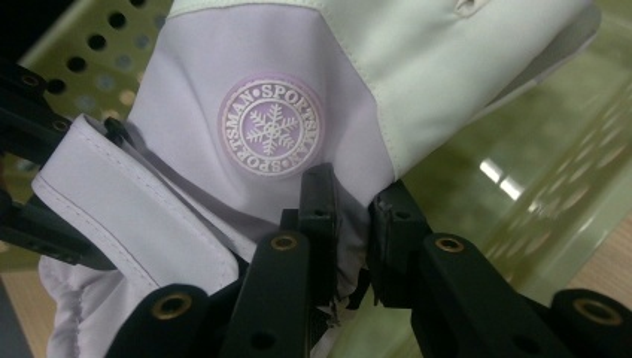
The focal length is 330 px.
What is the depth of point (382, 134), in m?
0.088
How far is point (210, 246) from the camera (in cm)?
8.4
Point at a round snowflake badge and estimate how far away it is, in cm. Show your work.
Position in the image: (272, 126)
Edge pixels: (221, 127), (319, 127)
Size in pixels = 319 - 221 = 98 px
Actual size ≈ 2.8 cm
Distance from the camera = focal length × actual size / size in pixels = 330 × 2.8 / 98 = 9.4 cm
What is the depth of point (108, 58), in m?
0.170
